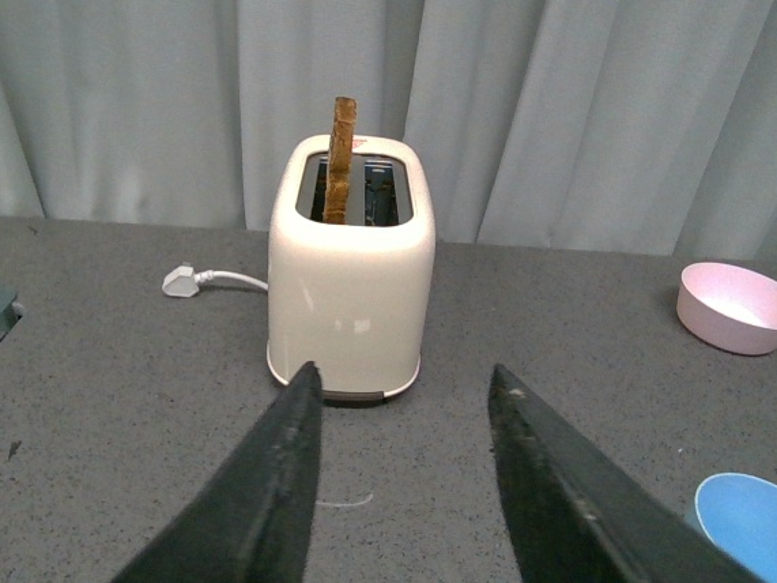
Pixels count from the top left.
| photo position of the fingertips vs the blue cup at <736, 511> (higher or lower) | Higher. |
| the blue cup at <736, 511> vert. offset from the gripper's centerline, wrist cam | 23 cm down. |
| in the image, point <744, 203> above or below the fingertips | Above. |
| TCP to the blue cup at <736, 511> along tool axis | 14 cm. |
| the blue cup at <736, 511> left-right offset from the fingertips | 23 cm to the right. |
